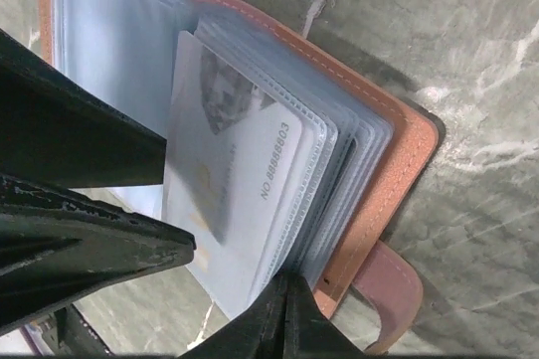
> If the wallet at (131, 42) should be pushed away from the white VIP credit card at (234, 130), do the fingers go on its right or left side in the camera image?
right
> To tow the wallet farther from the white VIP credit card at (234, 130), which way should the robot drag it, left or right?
left
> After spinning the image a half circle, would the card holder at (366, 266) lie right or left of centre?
left
